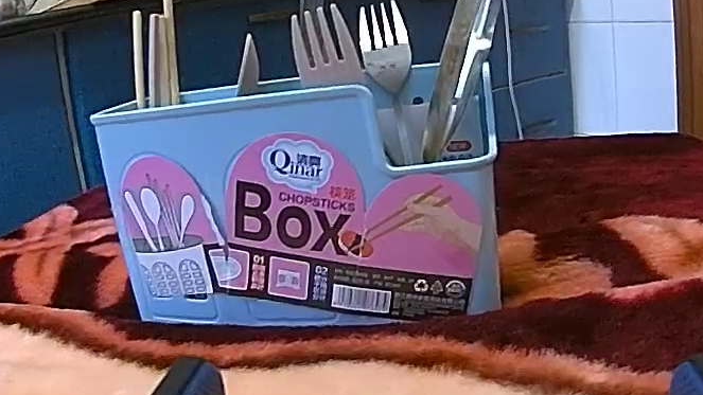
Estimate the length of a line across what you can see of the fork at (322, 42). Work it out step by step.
Physical size ≈ 3.1 cm
Opposite edges: (315, 11), (333, 84)
Apparent size = √((333 - 315)² + (84 - 11)²) = 75 px
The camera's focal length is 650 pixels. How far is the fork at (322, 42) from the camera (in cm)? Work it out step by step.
Distance = focal length · physical size / apparent size = 650 · 3.1 / 75 = 26.9 cm
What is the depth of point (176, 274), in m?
0.293
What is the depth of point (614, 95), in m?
1.617
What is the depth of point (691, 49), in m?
1.358
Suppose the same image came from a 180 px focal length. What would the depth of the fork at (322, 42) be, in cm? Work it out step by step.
Distance = focal length · physical size / apparent size = 180 · 3.1 / 75 = 7.4 cm
